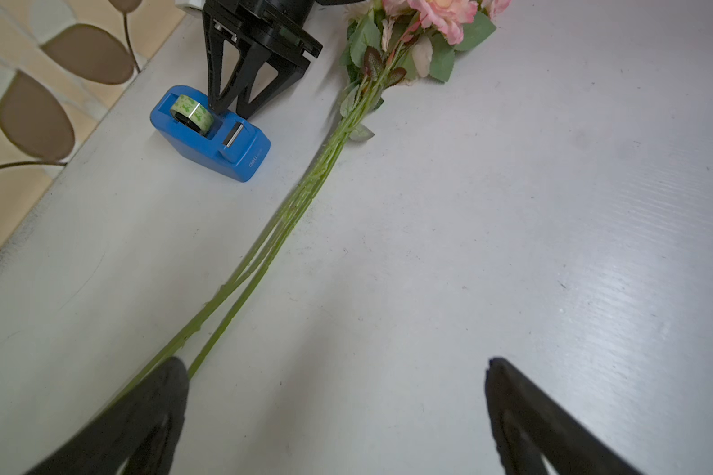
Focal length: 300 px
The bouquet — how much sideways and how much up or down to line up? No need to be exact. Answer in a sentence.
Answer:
Pointing the fingers straight at the bouquet calls for a shift of 7 centimetres right and 10 centimetres up.
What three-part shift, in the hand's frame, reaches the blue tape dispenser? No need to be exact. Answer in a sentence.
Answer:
The TCP reaches the blue tape dispenser after a tool-frame translation of 11 centimetres left, 1 centimetre up and 21 centimetres forward.
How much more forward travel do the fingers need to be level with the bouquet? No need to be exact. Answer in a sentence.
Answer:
The approach-axis offset between the TCP and the bouquet is 22 centimetres.
